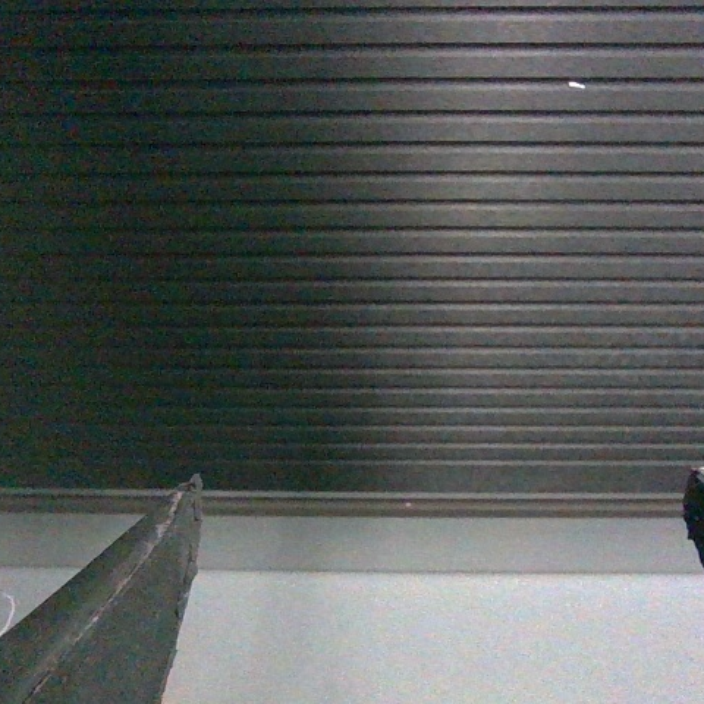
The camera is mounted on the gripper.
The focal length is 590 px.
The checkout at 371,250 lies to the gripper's left.
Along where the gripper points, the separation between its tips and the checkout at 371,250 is 38.7 centimetres.
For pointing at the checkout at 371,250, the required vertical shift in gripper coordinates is down.
